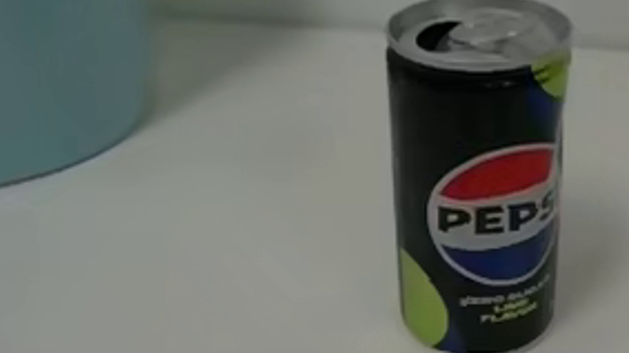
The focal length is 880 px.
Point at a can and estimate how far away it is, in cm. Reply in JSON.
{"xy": [474, 107], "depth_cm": 23.1}
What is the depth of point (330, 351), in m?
0.286
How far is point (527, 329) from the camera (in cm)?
28.0
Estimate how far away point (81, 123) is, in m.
0.390
